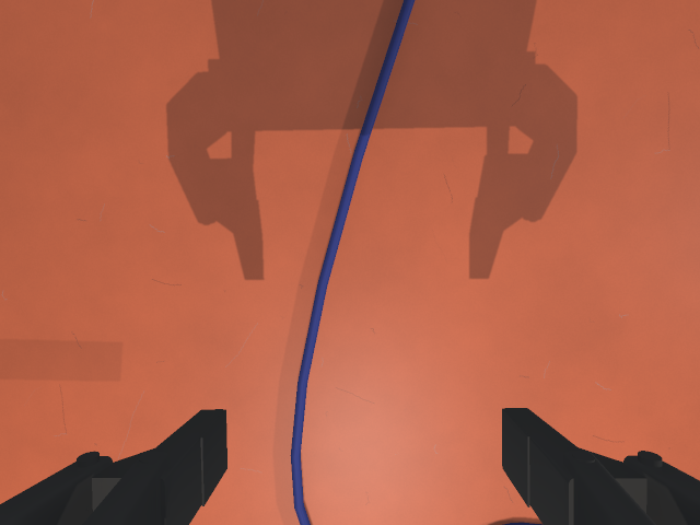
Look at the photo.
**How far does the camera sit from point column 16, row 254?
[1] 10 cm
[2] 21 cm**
[2] 21 cm

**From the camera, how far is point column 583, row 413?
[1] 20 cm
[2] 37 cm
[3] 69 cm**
[1] 20 cm

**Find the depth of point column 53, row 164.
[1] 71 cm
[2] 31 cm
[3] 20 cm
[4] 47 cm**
[3] 20 cm

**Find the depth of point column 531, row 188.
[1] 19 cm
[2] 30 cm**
[1] 19 cm

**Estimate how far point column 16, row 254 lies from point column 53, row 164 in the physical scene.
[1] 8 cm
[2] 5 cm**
[2] 5 cm

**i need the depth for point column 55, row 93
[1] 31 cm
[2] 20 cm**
[2] 20 cm

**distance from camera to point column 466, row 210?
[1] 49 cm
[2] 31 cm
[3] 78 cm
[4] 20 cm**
[4] 20 cm

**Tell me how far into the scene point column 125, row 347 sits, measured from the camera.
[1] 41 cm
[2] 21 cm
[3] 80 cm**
[2] 21 cm

